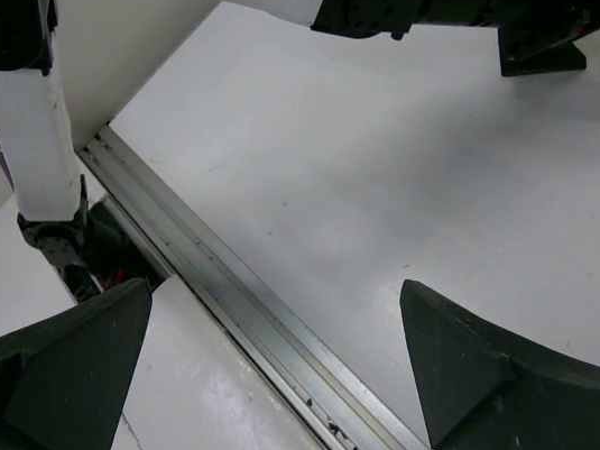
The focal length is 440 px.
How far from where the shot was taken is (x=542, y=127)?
1.417 feet

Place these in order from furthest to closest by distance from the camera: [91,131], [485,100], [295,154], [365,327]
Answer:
1. [91,131]
2. [295,154]
3. [485,100]
4. [365,327]

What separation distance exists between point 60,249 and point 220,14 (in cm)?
47.6

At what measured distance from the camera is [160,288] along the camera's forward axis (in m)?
0.526

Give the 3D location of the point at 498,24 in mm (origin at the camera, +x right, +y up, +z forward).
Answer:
(161, 163, 361)

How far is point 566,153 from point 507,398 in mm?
408

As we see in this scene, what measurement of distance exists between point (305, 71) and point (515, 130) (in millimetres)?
281

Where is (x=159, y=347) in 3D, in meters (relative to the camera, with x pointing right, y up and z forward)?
(-0.159, -0.139, 0.493)

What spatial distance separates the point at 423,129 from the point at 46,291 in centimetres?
55.2

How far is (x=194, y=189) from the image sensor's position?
1.929 feet

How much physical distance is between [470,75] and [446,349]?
1.496ft

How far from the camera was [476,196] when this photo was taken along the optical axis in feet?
1.404

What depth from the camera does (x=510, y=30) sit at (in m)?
0.393

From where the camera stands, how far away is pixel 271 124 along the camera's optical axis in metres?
0.578

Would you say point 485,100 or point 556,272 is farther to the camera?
point 485,100

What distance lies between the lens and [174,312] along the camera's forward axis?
0.503 m

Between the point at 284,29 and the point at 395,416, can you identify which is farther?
the point at 284,29

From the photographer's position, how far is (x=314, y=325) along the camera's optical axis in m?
0.440

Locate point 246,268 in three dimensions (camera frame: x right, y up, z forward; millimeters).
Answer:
(-62, -50, 502)

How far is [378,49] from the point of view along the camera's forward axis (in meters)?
0.559

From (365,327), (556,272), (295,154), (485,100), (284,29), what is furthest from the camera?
(284,29)

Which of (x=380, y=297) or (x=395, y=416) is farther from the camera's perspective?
(x=380, y=297)

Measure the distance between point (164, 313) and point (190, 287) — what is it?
42 mm
